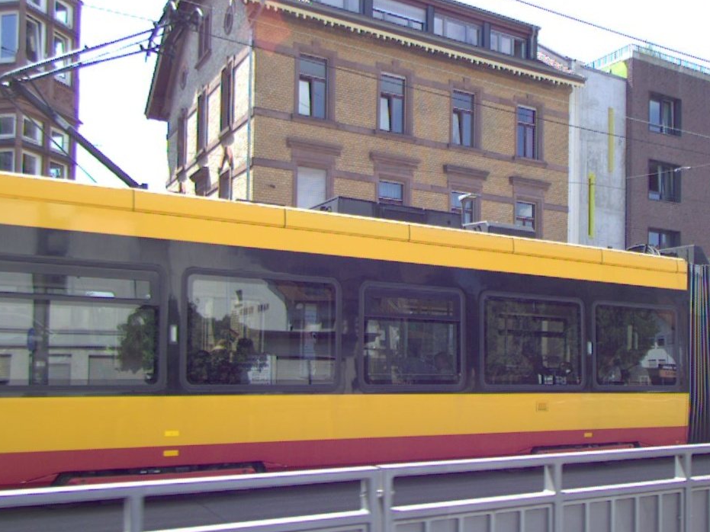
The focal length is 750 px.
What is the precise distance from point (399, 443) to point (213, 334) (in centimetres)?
320

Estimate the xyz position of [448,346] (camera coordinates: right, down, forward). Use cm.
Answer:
(123, 102, 977)

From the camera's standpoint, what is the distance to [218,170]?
27.3m

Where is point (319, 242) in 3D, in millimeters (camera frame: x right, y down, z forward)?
(-397, -258, 9025)

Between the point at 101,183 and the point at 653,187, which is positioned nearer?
the point at 101,183

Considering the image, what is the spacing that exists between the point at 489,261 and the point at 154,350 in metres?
4.54

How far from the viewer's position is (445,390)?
9.57m

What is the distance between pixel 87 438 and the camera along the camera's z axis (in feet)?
25.1

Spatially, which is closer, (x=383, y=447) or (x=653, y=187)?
(x=383, y=447)

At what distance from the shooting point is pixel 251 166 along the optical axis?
24583 millimetres

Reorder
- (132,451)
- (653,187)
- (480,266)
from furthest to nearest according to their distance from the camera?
1. (653,187)
2. (480,266)
3. (132,451)

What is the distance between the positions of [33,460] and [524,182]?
24694 millimetres

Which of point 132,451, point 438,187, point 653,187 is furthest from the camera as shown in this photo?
point 653,187

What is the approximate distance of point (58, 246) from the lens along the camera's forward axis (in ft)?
25.4

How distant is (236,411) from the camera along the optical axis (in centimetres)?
832

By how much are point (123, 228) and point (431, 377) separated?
400cm

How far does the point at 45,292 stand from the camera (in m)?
7.62

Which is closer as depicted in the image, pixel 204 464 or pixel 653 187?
pixel 204 464

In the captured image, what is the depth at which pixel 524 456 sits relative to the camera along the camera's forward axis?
10219 millimetres

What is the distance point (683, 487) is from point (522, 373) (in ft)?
8.57

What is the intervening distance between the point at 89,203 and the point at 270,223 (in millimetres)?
1913

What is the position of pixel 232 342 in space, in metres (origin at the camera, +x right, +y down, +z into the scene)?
(-1.69, 1.04, 10.58)

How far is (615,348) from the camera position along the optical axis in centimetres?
1133
